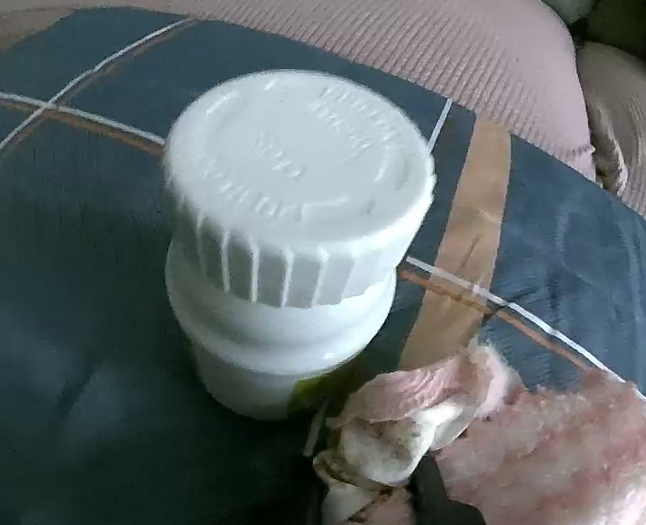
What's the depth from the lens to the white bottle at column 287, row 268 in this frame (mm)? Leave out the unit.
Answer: 66
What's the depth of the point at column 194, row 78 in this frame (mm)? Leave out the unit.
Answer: 226
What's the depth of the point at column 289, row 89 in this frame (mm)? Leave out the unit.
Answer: 83
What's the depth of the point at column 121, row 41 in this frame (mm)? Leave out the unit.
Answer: 245
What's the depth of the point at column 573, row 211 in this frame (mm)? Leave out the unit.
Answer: 221
